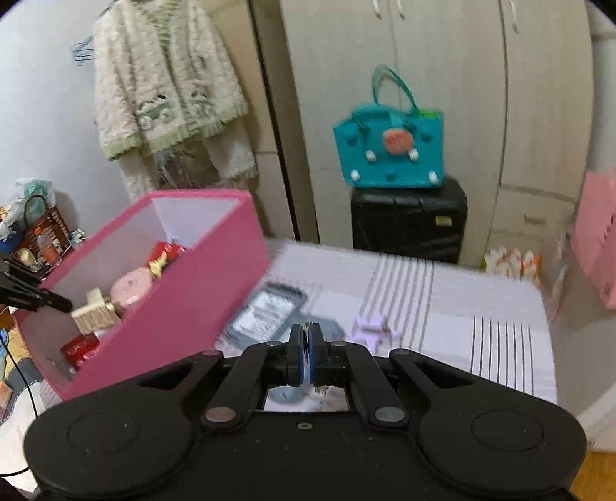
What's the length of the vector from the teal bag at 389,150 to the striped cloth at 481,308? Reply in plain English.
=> Around 561 millimeters, point to point.
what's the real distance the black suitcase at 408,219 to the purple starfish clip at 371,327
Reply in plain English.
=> The distance is about 591 millimeters.
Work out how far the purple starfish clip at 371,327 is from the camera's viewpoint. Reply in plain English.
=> Depth: 286 millimeters.
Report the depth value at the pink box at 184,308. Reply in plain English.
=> Its depth is about 246 millimeters.
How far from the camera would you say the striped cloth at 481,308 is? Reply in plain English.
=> The striped cloth at 481,308 sits about 287 millimeters away.
